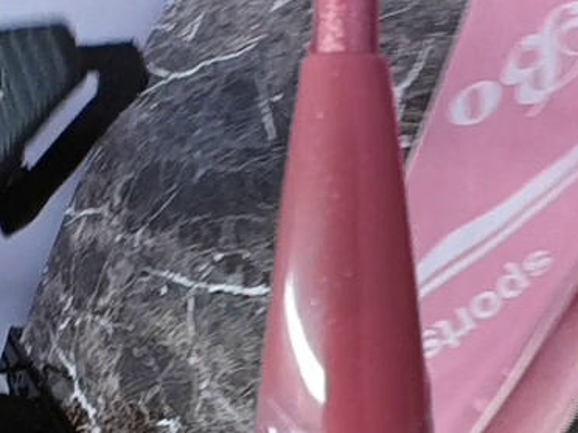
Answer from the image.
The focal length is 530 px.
What's the distance to the point at column 52, row 258 from the camera position? In centimetres, please. Leave out the unit.
Answer: 66.2
Need the camera-distance difference: the point at column 465, row 45 minus the point at column 555, row 128. In centimetres, please. Leave out the unit.
Answer: 5.9
distance camera the point at column 471, row 6
In centimetres, please. Leave out the unit.
Answer: 31.3
